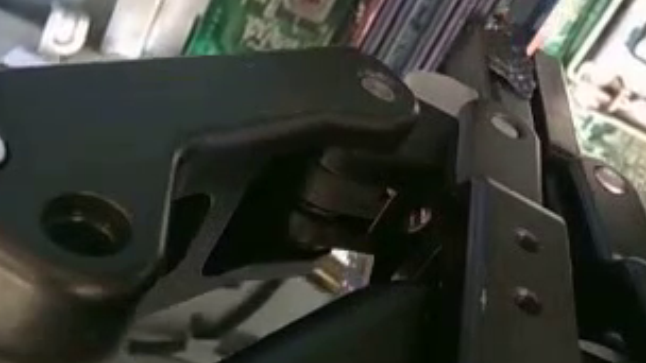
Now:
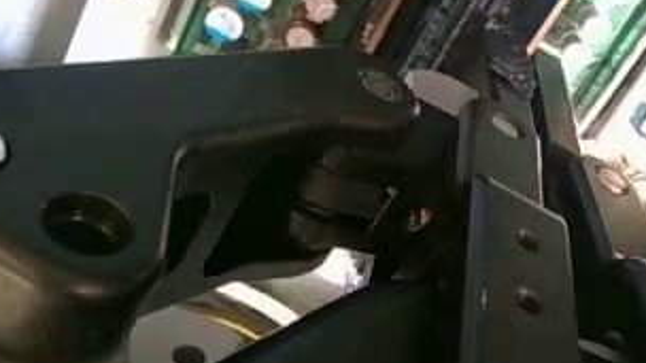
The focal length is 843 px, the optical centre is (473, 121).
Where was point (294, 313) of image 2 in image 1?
hidden
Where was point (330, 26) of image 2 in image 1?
out of view
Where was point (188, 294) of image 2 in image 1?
on the gripper
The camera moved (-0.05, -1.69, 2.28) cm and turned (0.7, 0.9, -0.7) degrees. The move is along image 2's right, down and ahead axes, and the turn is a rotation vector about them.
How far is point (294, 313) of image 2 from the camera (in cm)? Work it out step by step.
Same point in image 1: hidden, so can't triangulate
Estimated depth ≈ 23.1 cm
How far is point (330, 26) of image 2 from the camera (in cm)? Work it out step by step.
Same point in image 1: out of view, so can't triangulate
Estimated depth ≈ 17.8 cm
